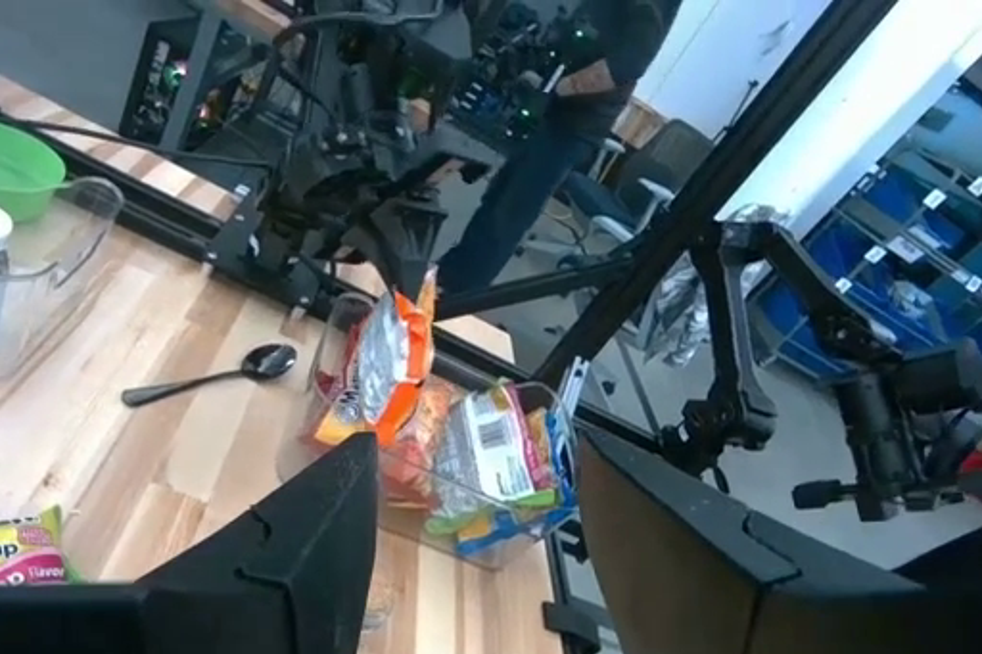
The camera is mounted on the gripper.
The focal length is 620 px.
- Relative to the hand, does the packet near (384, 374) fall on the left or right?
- left
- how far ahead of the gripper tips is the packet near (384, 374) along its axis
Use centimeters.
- 34.2 cm
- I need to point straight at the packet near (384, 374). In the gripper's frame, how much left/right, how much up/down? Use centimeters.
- 4.6 cm left, then 12.3 cm down
